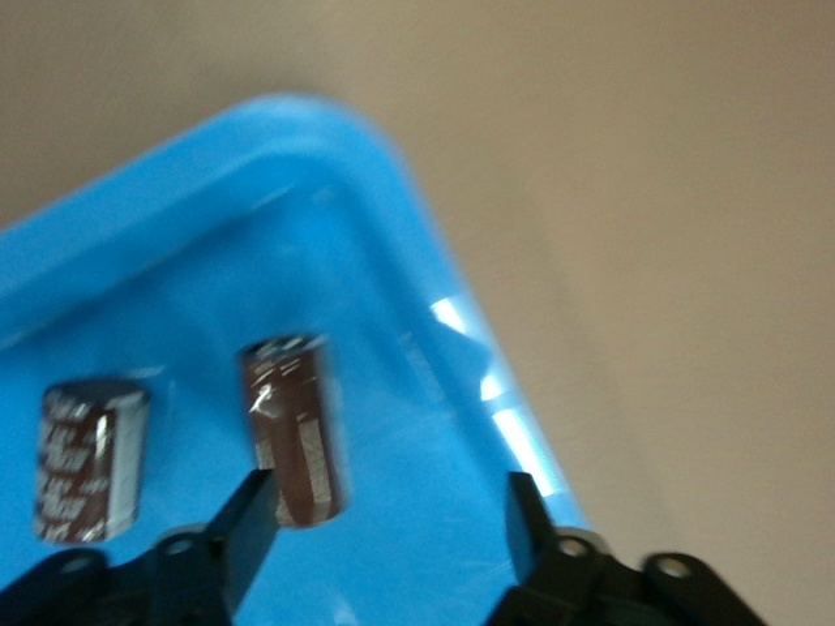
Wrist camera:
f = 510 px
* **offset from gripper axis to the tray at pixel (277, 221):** left: 3.8 centimetres / up: 9.4 centimetres
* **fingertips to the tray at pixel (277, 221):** 10.2 centimetres
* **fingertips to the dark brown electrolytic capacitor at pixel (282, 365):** 6.1 centimetres
